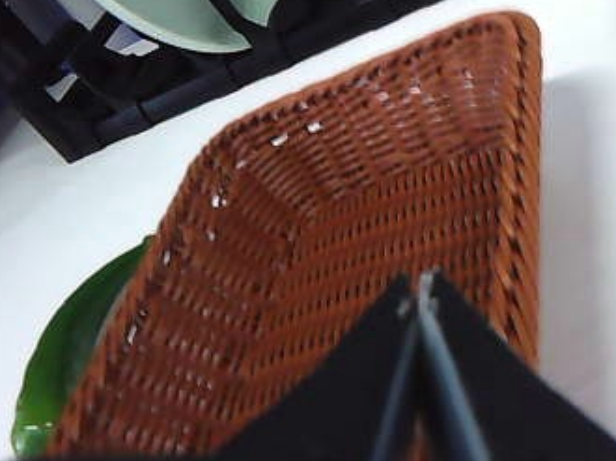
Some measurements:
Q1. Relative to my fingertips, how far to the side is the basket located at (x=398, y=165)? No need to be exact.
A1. Something like 1 centimeter left.

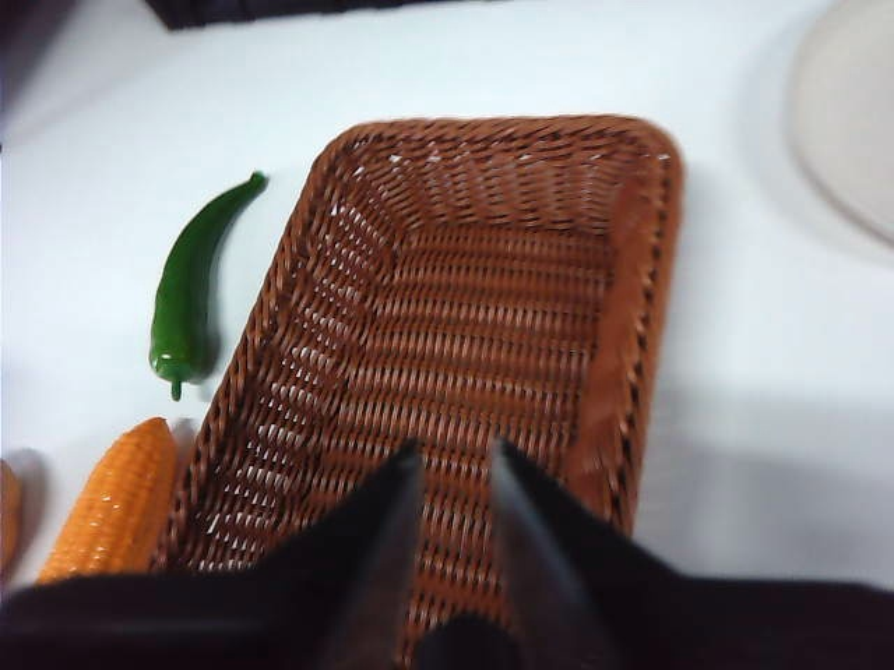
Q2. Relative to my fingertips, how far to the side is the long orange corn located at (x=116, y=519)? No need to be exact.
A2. Something like 16 centimeters left.

